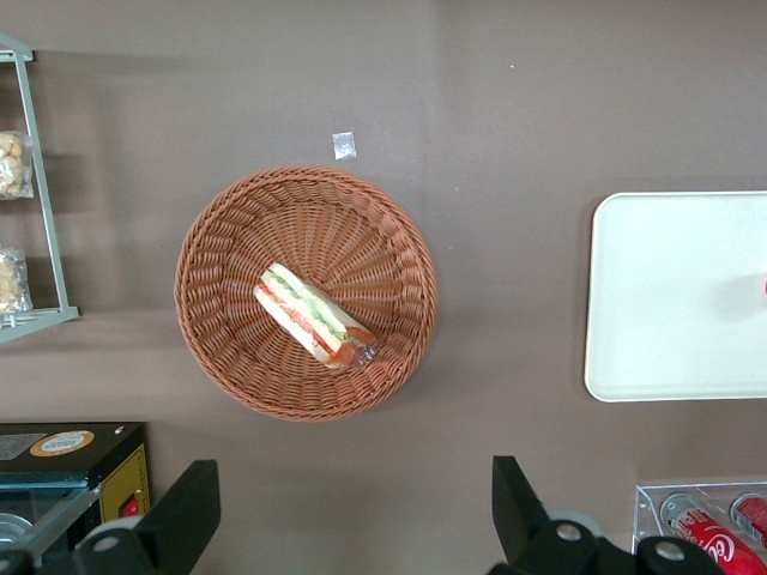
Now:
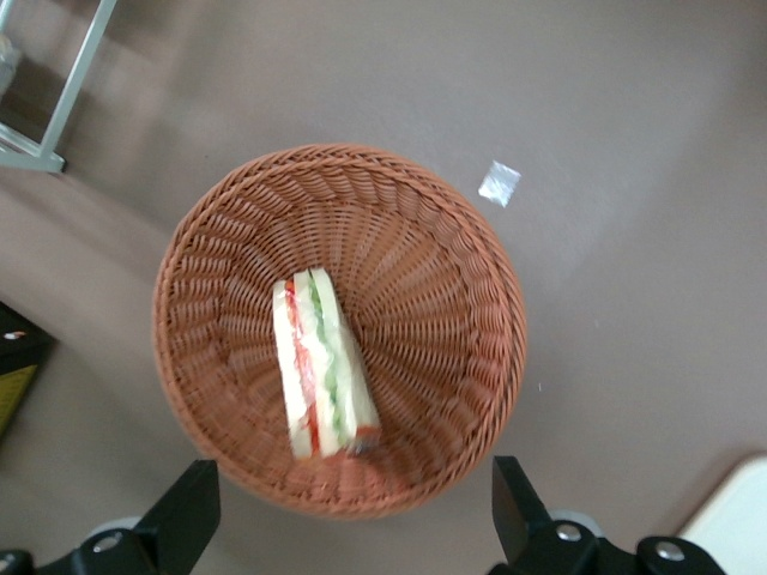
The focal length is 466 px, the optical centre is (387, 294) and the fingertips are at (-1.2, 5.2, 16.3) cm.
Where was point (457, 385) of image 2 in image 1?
[400, 279]
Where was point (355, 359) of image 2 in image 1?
[325, 298]
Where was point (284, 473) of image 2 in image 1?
[334, 397]
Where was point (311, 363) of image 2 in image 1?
[300, 314]
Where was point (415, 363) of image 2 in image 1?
[366, 283]
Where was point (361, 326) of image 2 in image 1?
[320, 282]
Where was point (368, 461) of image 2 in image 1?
[381, 360]
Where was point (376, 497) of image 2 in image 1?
[395, 371]
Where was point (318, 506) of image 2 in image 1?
[365, 400]
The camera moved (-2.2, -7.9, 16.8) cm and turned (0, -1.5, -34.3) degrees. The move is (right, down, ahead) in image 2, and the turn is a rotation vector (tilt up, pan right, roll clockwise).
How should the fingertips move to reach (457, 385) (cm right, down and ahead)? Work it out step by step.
In image 1: (400, 279)
Lens distortion: small
Without the rotation = (400, 279) rotated by (0, 1.5, 34.3) degrees = (418, 292)
Parallax in y = 292 - 385 = -93 px
Pixels from centre = 292 - 294 = -2 px
Depth = (focal length * move down - pixels from centre * move ahead) / parallax = (466 * (-7.9) - (-2) * 16.8) / (-93) = (-3681.4 - (-33.6)) / (-93) = -3647.8 / (-93) = 39.2 cm
Right of the camera = (x - centre x) * depth / focal length = (457 - 387) * 39.2 / 466 = 5.9 cm
Down from the camera = (y - centre y) * depth / focal length = (385 - 294) * 39.2 / 466 = 7.7 cm
From the fingertips = (right, down, depth) - fingertips = (5.9, 7.7, 39.2) - (-1.2, 5.2, 16.3) = (7.1, 2.5, 22.9) cm
If I closed now, would that point be between the fingertips? no
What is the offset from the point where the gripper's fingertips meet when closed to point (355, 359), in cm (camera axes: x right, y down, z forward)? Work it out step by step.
In image 1: (325, 298)
Lens distortion: small
Without the rotation = (325, 298) rotated by (0, 1.5, 34.3) degrees = (345, 266)
Parallax in y = 266 - 359 = -93 px
Pixels from centre = 266 - 294 = -28 px
Depth = (focal length * move down - pixels from centre * move ahead) / parallax = (466 * (-7.9) - (-28) * 16.8) / (-93) = (-3681.4 - (-470.4)) / (-93) = -3211 / (-93) = 34.5 cm
Right of the camera = (x - centre x) * depth / focal length = (355 - 387) * 34.5 / 466 = -2.4 cm
Down from the camera = (y - centre y) * depth / focal length = (359 - 294) * 34.5 / 466 = 4.8 cm
From the fingertips = (right, down, depth) - fingertips = (-2.4, 4.8, 34.5) - (-1.2, 5.2, 16.3) = (-1.2, -0.4, 18.2) cm
If I closed now, would that point be between the fingertips? no
